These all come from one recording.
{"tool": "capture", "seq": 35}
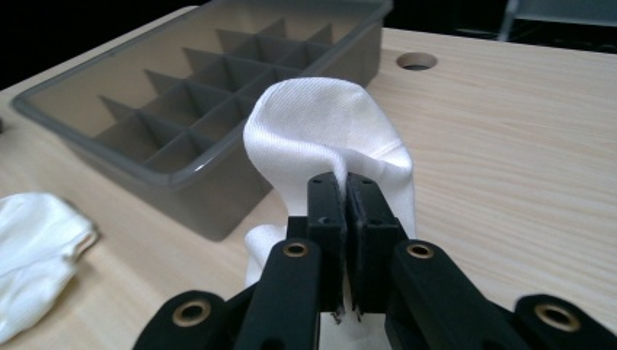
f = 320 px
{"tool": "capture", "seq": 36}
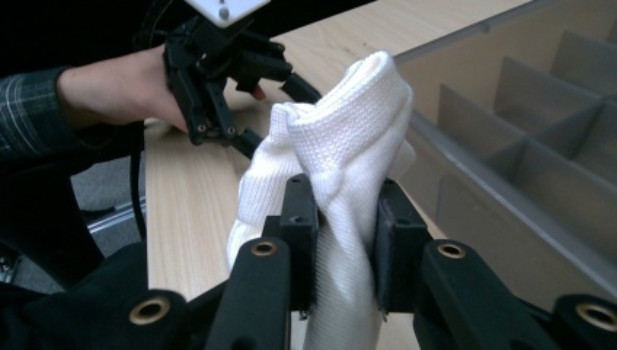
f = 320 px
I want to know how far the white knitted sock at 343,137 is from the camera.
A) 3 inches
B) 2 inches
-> A) 3 inches
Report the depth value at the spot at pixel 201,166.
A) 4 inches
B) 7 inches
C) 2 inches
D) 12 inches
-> D) 12 inches
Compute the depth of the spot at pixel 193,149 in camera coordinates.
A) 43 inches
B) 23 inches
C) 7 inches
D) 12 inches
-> D) 12 inches
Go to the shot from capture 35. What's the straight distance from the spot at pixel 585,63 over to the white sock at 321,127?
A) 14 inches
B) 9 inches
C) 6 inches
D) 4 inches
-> A) 14 inches
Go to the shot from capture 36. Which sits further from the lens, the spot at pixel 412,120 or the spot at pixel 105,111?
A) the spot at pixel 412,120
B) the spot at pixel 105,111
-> B) the spot at pixel 105,111
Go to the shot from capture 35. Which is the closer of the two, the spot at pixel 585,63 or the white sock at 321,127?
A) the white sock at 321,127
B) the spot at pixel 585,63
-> A) the white sock at 321,127
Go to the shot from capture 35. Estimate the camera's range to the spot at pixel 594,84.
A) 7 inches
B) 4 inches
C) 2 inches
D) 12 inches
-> D) 12 inches
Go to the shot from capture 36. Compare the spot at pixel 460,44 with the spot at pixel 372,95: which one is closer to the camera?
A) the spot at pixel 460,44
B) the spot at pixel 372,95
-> B) the spot at pixel 372,95
